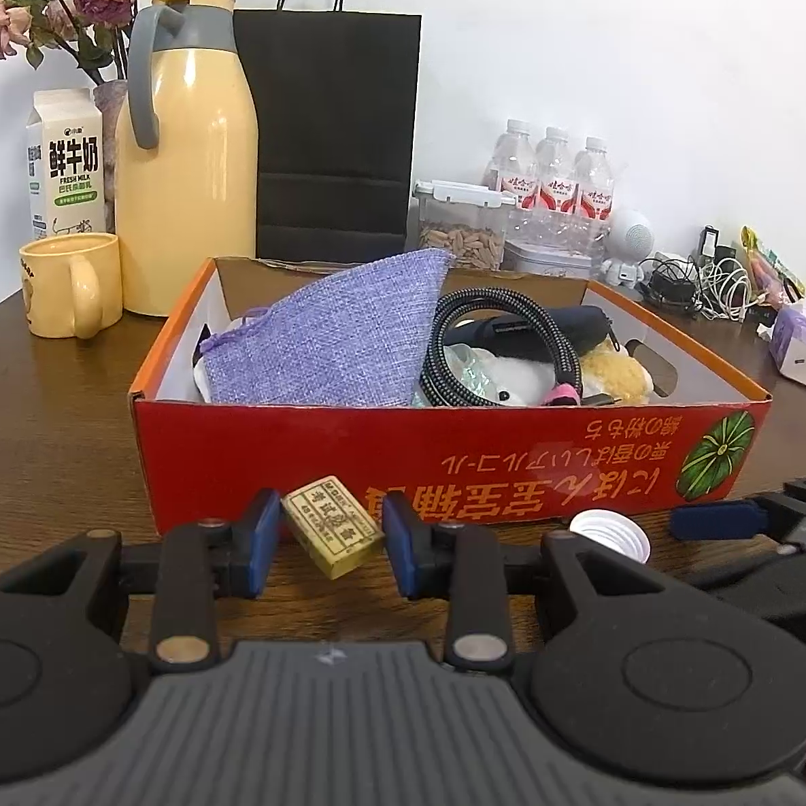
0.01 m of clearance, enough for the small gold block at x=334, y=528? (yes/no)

No.

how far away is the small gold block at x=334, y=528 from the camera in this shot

The small gold block at x=334, y=528 sits about 0.15 m away.

